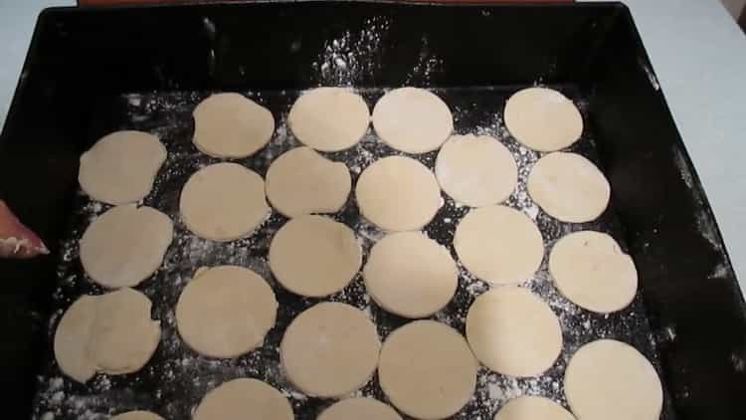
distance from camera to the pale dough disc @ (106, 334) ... 28.8 in
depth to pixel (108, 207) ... 31.4 in
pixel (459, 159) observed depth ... 32.7 in
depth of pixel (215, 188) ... 31.6 in
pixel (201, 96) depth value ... 33.6 in
